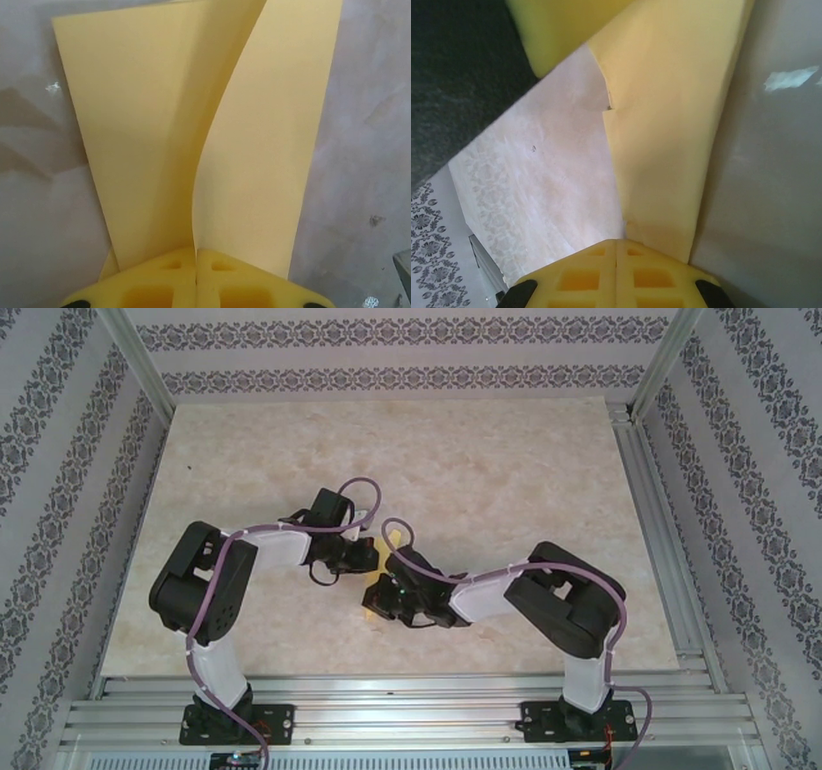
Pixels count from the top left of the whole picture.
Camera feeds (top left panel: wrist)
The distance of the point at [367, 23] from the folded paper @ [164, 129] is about 3.5 inches.
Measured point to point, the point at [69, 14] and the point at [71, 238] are 1.9 inches apart.
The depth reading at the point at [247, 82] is 3.8 inches.
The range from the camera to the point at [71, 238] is 3.0 inches.
